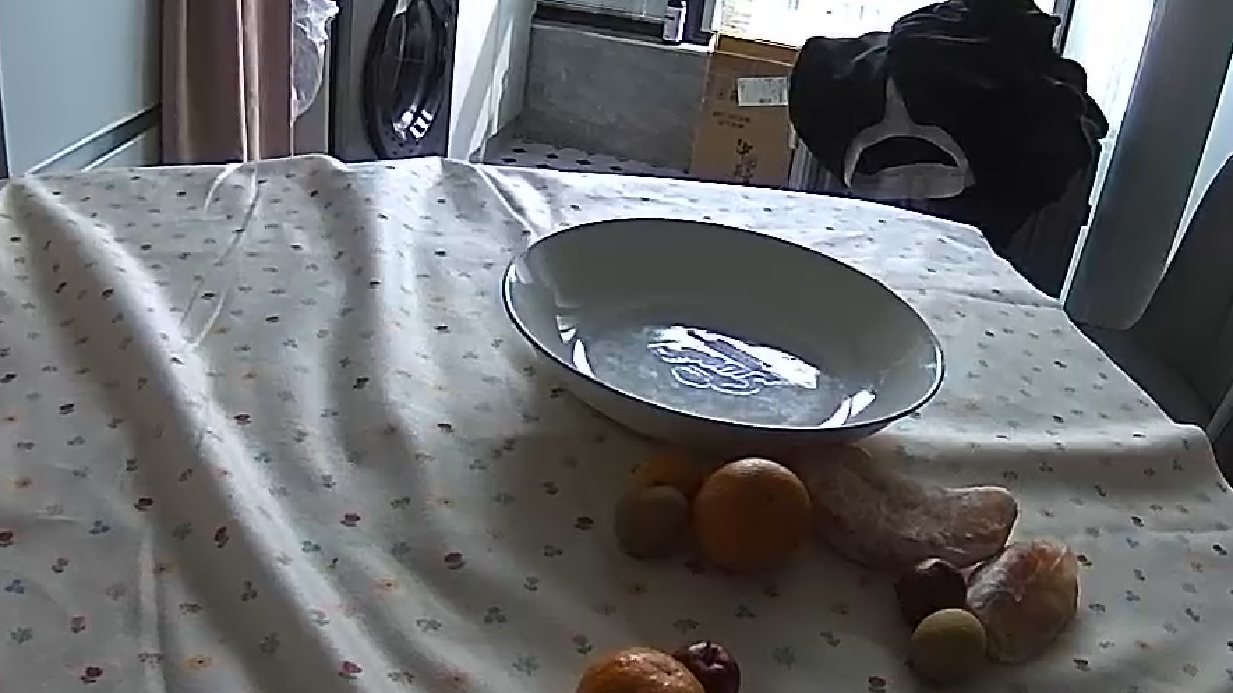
Input: From the peeled orange mandarin at pixel x=755, y=508 to the white plate at pixel x=692, y=332: what is the 3D move in camera-relative left/right, up/down and forward/back?
(a) left by 0 inches / up by 3 inches / forward by 6 inches
(b) left by 0 inches / down by 3 inches / forward by 6 inches
Output: a
Input: Does the peeled orange mandarin measure narrower than 0.8 inches?
(a) Yes
(b) No
Output: b
